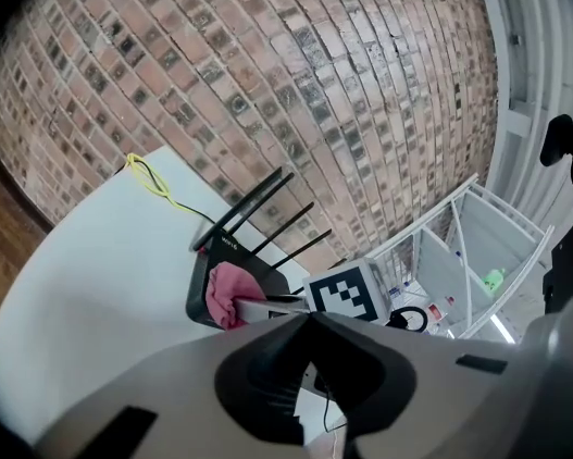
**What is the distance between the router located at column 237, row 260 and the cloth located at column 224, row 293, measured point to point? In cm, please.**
11.6

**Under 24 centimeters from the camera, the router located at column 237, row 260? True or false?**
false

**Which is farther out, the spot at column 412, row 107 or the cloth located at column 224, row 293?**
spot at column 412, row 107

